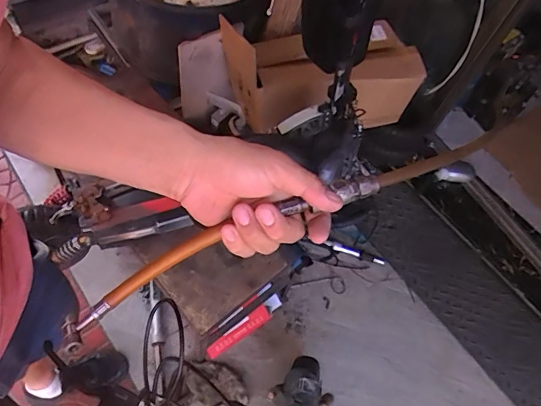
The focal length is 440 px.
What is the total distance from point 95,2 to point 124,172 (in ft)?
5.150

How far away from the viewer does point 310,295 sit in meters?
1.485

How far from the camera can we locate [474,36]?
162.5cm

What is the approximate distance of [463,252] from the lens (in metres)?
1.598

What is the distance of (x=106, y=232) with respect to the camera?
3.303 ft

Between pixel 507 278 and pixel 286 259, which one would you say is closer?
pixel 286 259

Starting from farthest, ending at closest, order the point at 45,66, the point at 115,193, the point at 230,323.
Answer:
the point at 230,323, the point at 115,193, the point at 45,66

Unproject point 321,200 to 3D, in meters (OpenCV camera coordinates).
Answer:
(0.042, -0.002, 0.369)

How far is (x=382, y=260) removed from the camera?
1.587 metres

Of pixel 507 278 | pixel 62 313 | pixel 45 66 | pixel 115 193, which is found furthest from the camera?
pixel 507 278

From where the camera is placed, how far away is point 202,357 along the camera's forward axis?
4.304 feet

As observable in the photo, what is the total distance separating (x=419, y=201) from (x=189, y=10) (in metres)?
1.035

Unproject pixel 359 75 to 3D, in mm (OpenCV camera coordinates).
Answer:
(283, -405, 1424)

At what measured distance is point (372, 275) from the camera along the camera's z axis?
1555 mm

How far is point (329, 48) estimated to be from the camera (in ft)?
2.948

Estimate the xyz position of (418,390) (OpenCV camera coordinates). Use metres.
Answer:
(0.446, 0.569, 1.370)

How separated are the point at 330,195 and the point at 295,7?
1.261 m

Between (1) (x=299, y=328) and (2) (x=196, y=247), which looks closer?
(2) (x=196, y=247)

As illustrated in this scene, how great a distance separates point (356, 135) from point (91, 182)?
0.661m

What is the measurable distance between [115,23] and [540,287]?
69.84 inches

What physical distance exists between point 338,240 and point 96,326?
85.7cm

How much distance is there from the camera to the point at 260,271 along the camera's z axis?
1.106 metres
